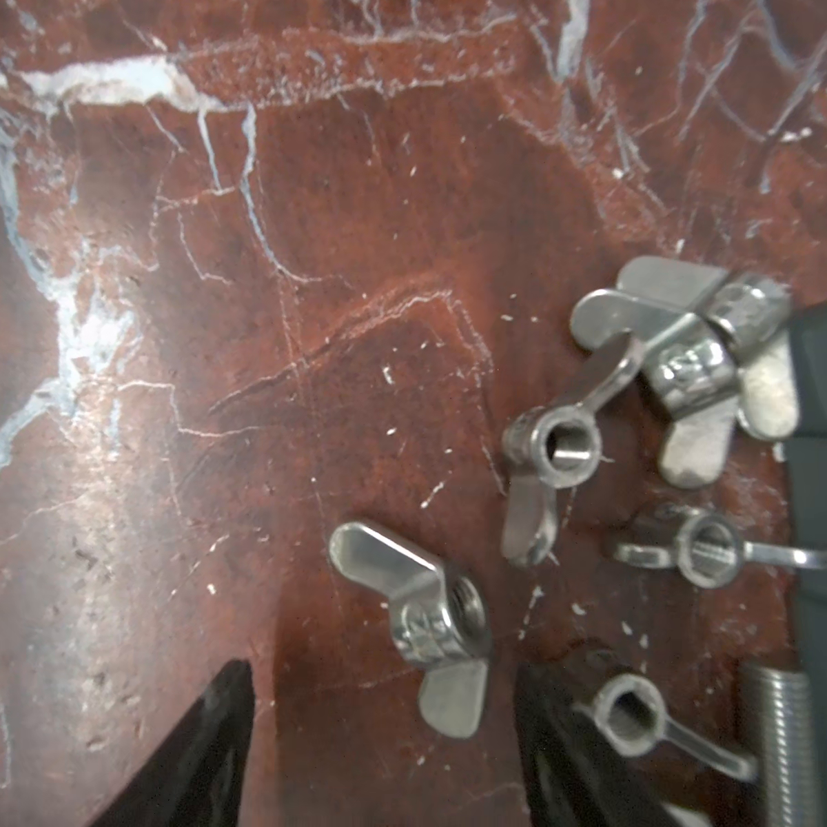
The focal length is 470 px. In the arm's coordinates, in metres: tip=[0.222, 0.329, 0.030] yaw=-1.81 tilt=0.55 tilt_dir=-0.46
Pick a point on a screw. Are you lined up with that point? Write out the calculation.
Screw: pixel (772, 745)
Where the gripper would land: (362, 640)
Gap right in the image ≈ 0.103 m
Gap up in the image ≈ -0.025 m
Image right, in the arm's axes = (cos(yaw), sin(yaw)) = (cos(-1.81), sin(-1.81)) = (-0.237, -0.972)
Image up, in the arm's axes = (-sin(yaw), cos(yaw)) = (0.972, -0.237)
Move = gap right * image right + gap up * image up = 0.103 * (-0.237, -0.972) + (-0.025) * (0.972, -0.237) = (-0.049, -0.094) m
Goal = tip + move = (0.222, 0.329) + (-0.049, -0.094) = (0.173, 0.235) m
Length of the move = sqrt((-0.049)^2 + (-0.094)^2) = 0.106 m
Lined up (within 0.02 m)? 0.106 >= 0.02, so no
